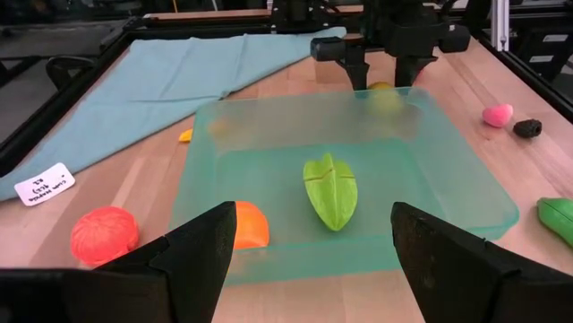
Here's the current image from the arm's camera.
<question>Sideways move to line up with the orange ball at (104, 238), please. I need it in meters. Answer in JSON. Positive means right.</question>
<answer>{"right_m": -0.165}</answer>
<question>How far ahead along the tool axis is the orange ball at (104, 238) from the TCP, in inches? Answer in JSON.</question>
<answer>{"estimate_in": 4.3}</answer>
